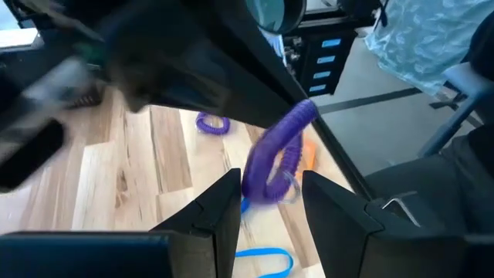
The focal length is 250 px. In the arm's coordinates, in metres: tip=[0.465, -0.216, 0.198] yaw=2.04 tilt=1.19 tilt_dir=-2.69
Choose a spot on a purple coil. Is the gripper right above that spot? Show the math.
Purple coil: at (282, 137)
Going straight down, the gripper lands at: (271, 184)
Error right in the picture ≈ 0.001 m
Error up in the picture ≈ 0.000 m
Picture right, in the arm's axes = (cos(yaw), sin(yaw)) = (cos(2.04), sin(2.04)) = (-0.452, 0.892)
Picture up, in the arm's axes = (-sin(yaw), cos(yaw)) = (-0.892, -0.452)
Move = error right × picture right + error up × picture up = 0.001 × (-0.452, 0.892) + 0.000 × (-0.892, -0.452) = (0.000, 0.001) m
Goal = tip + move = (0.465, -0.216) + (0.000, 0.001) = (0.465, -0.215) m
Distance to move = √(0.000² + 0.001²) = 0.001 m
Lined up (within 0.02 m)? 0.001 < 0.02, so yes
